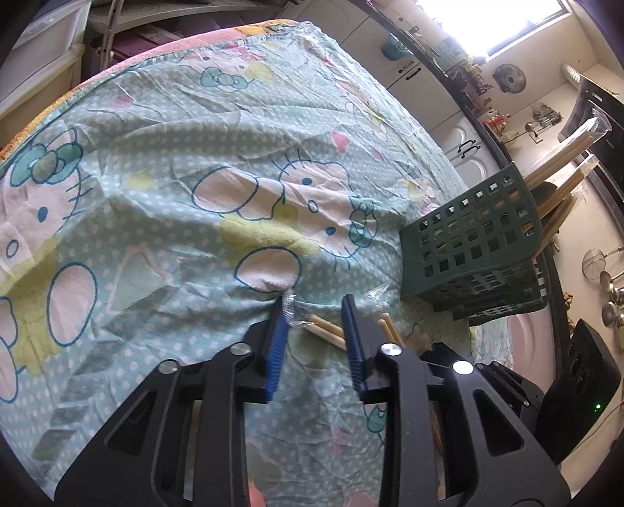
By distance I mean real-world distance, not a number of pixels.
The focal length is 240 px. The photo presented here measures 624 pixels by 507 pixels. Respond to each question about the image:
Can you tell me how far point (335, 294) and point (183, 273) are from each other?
0.275ft

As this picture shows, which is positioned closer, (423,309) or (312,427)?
(312,427)

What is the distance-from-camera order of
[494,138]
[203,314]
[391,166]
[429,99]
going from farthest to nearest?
[429,99], [494,138], [391,166], [203,314]

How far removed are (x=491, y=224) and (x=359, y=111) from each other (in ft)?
0.700

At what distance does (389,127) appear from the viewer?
0.991 feet

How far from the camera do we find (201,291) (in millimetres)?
93

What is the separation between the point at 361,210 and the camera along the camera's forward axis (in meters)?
0.176

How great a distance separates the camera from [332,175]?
174mm

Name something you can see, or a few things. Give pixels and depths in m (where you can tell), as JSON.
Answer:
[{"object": "tablecloth", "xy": [156, 195], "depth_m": 0.093}, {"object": "black appliance", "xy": [577, 385]}]

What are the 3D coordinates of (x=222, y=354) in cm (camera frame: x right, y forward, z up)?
(-3.1, 7.4, -3.7)

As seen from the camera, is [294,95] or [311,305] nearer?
[311,305]

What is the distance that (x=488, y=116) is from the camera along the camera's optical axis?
126.1cm

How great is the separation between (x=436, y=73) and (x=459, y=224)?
149.9 cm

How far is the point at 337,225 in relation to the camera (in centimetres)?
15.8

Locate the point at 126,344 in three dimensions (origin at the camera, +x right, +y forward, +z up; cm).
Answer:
(-7.1, 6.7, -3.7)

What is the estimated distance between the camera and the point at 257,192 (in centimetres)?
12.9

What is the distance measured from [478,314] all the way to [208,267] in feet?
0.944

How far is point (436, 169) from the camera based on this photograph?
366 mm
